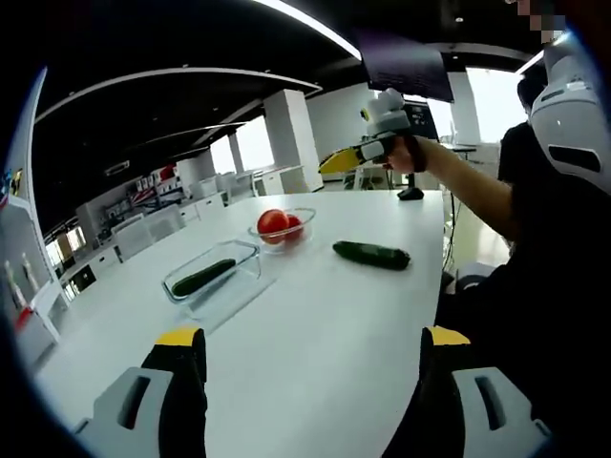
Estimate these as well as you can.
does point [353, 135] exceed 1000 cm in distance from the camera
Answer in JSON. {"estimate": false}
